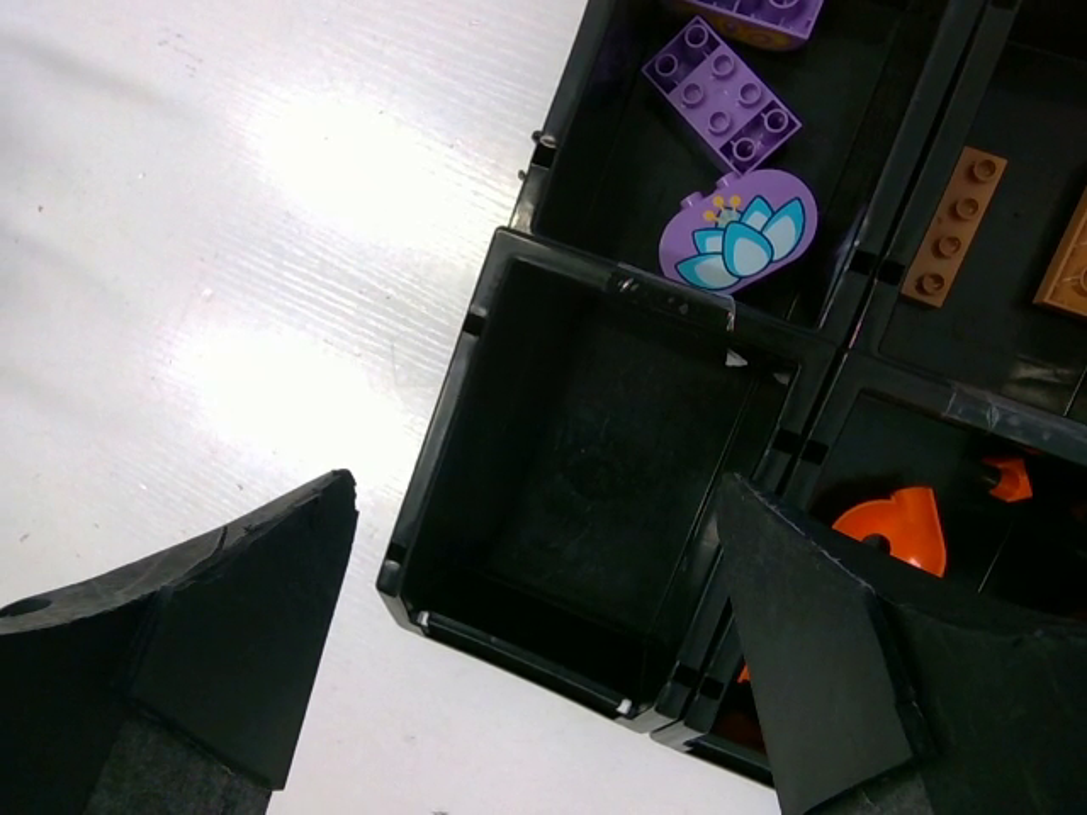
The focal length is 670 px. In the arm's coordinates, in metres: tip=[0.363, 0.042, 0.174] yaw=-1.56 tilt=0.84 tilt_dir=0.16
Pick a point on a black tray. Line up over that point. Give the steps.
Black tray: at (595, 476)
Where the gripper would land: (606, 428)
Offset right in the picture ~ -0.005 m
Offset up in the picture ~ -0.022 m
Picture right, in the arm's axes = (cos(yaw), sin(yaw)) = (cos(-1.56), sin(-1.56)) = (0.011, -1.000)
Picture up, in the arm's axes = (-sin(yaw), cos(yaw)) = (1.000, 0.011)
Move = offset right * picture right + offset up * picture up = -0.005 * (0.011, -1.000) + (-0.022) * (1.000, 0.011) = (-0.022, 0.005) m
New position = tip + move = (0.363, 0.042) + (-0.022, 0.005) = (0.341, 0.047) m
Distance to move = sqrt((-0.022)**2 + 0.005**2) = 0.023 m
Already lined up (within 0.02 m)? 0.023 >= 0.02, so no
